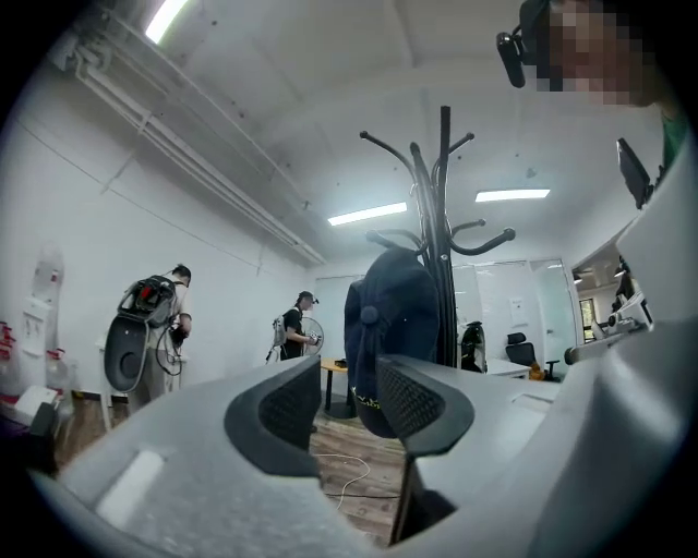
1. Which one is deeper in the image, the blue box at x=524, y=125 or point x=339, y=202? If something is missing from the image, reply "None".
None
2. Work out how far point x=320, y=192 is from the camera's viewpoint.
3.1 m
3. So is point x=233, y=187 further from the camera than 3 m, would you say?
No
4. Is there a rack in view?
Yes
